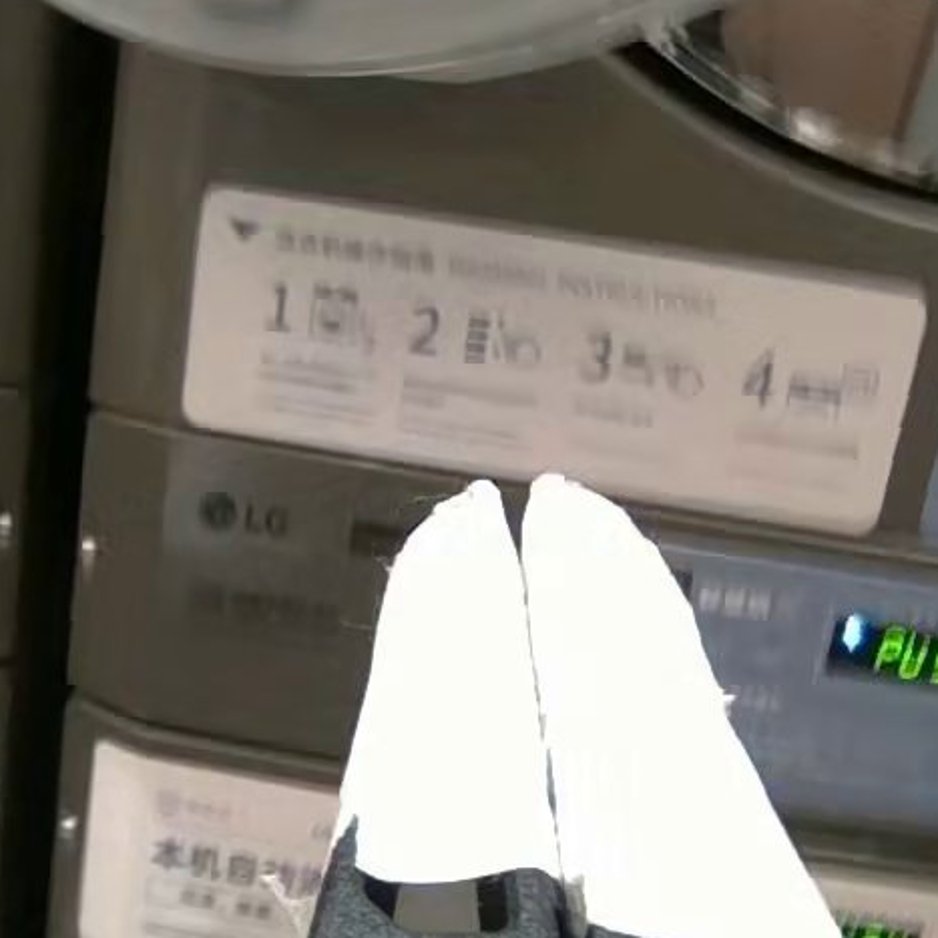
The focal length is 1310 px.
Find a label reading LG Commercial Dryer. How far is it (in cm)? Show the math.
Pixel: (507, 354)
Edge pixels: (192, 310), (902, 413)
Size in the image = √((902 − 192)² + (413 − 310)²) = 717 px
Actual size ≈ 28.4 cm
Depth = focal length × actual size ÷ size in the image = 1310 × 28.4 ÷ 717 = 51.9 cm
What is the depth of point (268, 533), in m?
0.544
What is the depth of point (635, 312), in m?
0.507
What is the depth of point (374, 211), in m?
0.508
